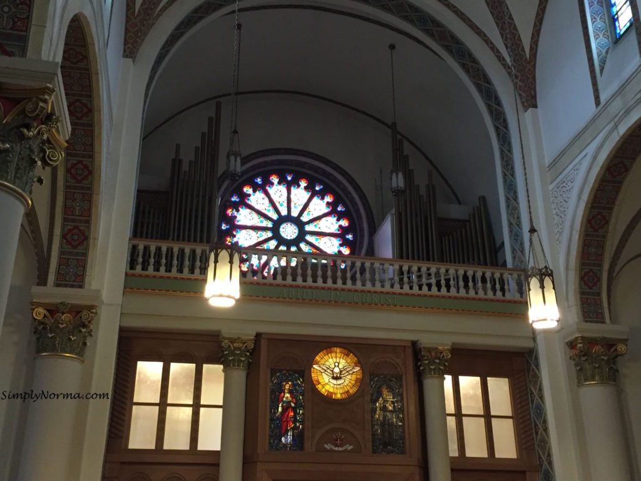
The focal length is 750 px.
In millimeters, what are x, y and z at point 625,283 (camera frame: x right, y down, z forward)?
(4550, 639, 11156)

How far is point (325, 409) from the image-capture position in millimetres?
9844

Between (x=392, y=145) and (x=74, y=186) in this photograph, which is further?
(x=392, y=145)

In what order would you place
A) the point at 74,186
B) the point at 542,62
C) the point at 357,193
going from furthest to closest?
the point at 357,193
the point at 542,62
the point at 74,186

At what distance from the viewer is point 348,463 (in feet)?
31.2

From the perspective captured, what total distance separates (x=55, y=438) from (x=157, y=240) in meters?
3.00

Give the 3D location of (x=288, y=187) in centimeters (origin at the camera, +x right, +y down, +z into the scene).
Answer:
(-64, -107, 1508)

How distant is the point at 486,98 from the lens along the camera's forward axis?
1215cm

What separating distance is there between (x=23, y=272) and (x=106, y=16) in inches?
134

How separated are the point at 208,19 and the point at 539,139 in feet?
17.6

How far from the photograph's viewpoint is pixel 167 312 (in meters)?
9.77

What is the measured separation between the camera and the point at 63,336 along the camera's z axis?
28.5ft

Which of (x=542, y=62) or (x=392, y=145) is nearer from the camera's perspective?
(x=542, y=62)

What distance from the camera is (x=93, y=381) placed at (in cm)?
888

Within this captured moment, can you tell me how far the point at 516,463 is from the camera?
33.4 ft

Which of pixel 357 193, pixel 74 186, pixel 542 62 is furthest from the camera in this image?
pixel 357 193

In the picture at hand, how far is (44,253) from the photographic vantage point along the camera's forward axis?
912 centimetres

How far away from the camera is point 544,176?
11.1m

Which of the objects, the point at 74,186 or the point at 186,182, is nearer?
the point at 74,186

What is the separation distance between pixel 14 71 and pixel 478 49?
8.43 meters

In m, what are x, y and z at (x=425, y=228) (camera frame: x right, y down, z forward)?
(1.95, -0.21, 13.81)

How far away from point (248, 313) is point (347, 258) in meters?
1.65

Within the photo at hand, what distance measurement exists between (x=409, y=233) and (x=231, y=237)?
3.38 m
